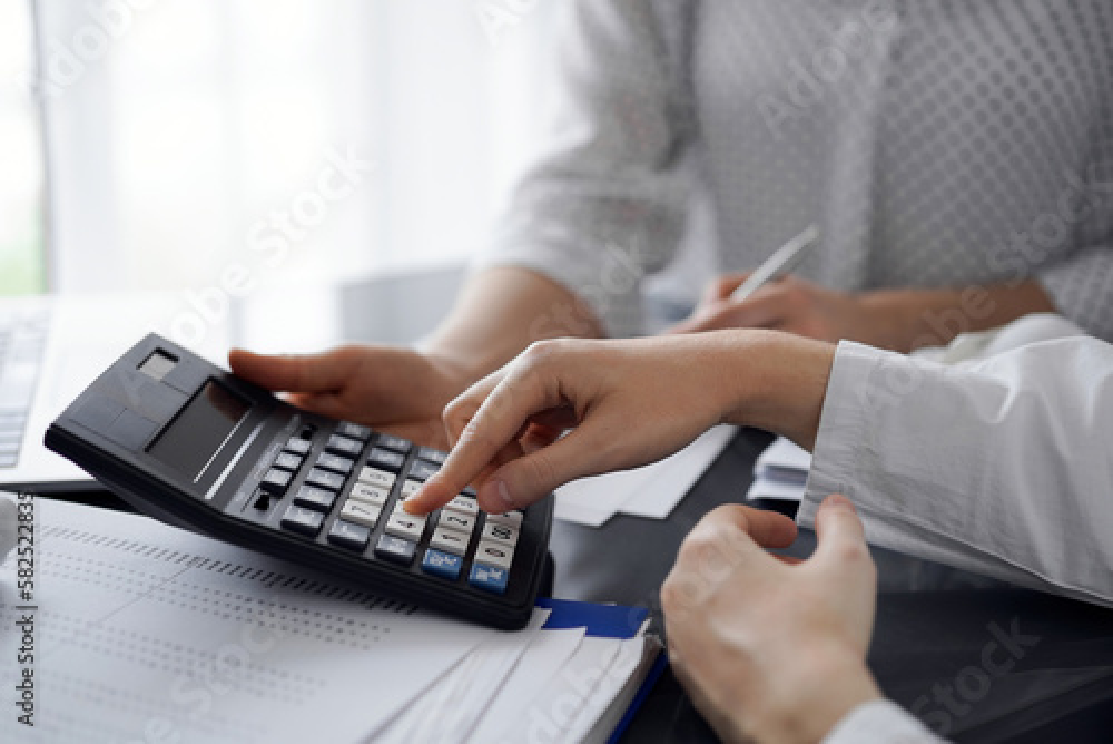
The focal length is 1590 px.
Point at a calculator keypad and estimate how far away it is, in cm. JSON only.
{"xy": [377, 513], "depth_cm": 58.0}
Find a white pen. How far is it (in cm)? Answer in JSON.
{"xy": [777, 263], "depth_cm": 80.5}
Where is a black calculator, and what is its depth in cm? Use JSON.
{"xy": [297, 486], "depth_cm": 58.3}
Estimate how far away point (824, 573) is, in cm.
51.9
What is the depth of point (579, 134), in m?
0.953
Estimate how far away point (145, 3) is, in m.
1.166
